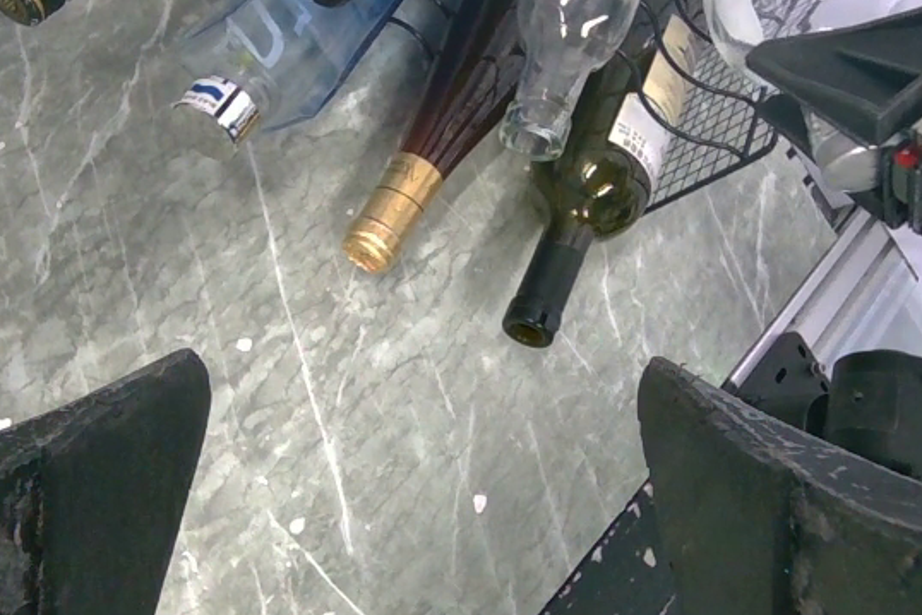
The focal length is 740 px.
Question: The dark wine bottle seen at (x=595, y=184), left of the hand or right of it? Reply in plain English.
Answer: In this image, the dark wine bottle seen at (x=595, y=184) sits on the gripper's right.

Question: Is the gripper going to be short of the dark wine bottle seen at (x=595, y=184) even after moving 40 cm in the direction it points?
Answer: No

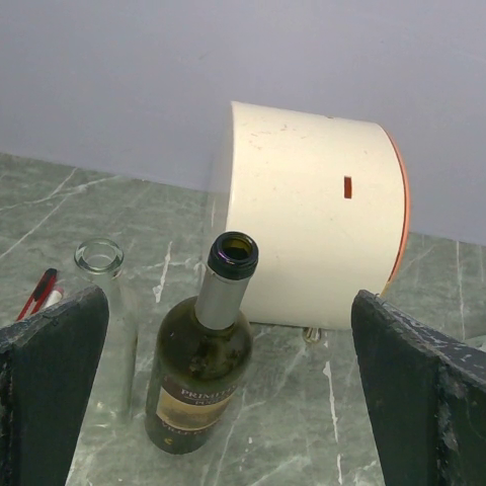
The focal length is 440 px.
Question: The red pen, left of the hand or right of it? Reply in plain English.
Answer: In this image, the red pen sits on the gripper's left.

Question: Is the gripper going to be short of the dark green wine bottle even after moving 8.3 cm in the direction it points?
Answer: No

